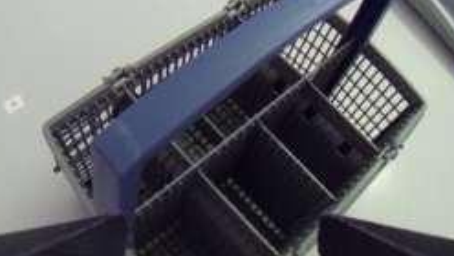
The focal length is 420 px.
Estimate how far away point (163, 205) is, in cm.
24.7
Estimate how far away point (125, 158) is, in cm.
13.1
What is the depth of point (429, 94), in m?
0.438
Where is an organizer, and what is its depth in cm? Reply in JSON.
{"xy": [229, 139], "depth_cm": 24.3}
